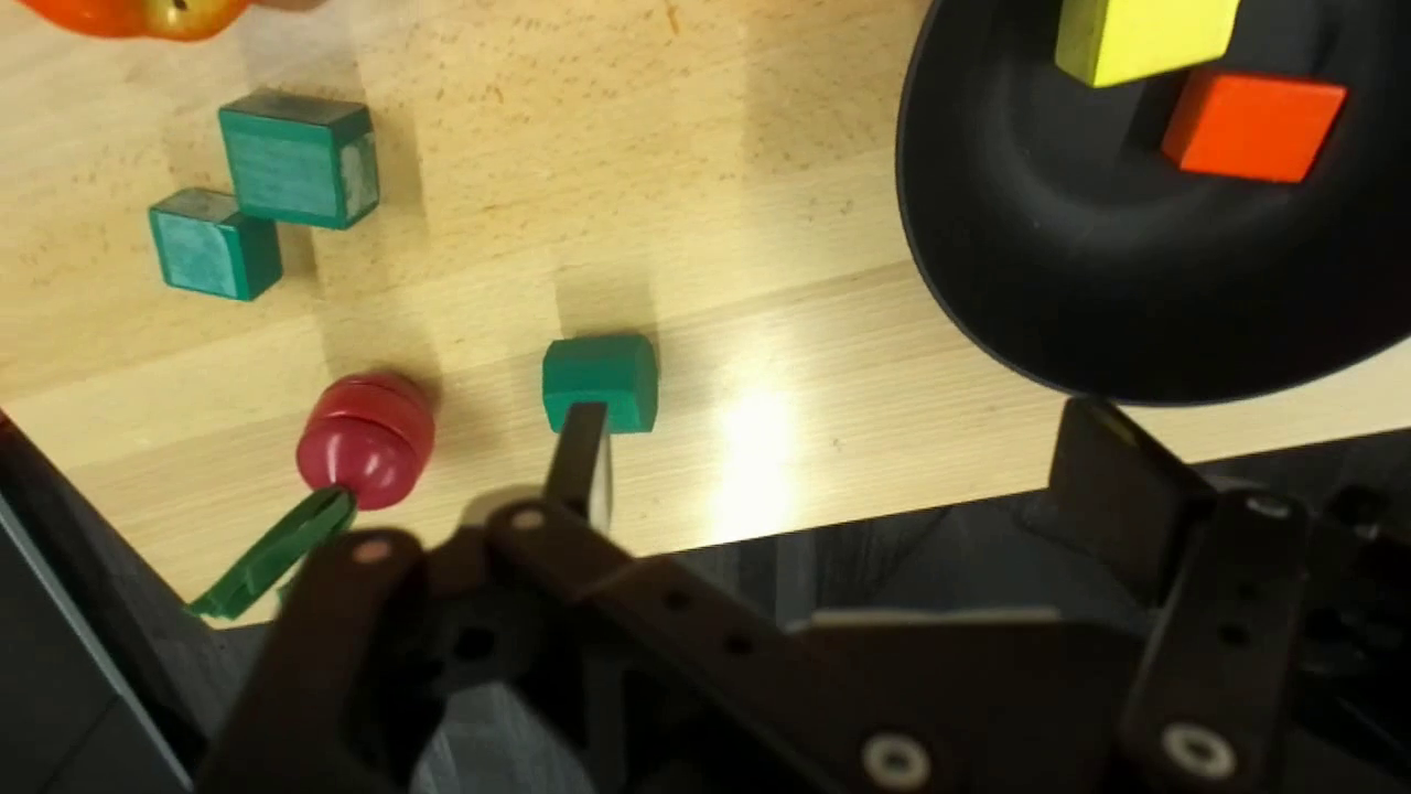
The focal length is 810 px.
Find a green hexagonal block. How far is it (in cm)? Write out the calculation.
Location: (217, 244)
Opposite edges: (205, 292), (224, 195)
Span in pixels = √((224 - 205)² + (292 - 195)²) = 99 px
Physical span ≈ 3.8 cm
Distance = focal length · physical span / span in pixels = 810 · 3.8 / 99 = 31.1 cm
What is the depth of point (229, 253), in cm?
30.1
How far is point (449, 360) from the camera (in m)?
0.348
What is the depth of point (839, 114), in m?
0.274
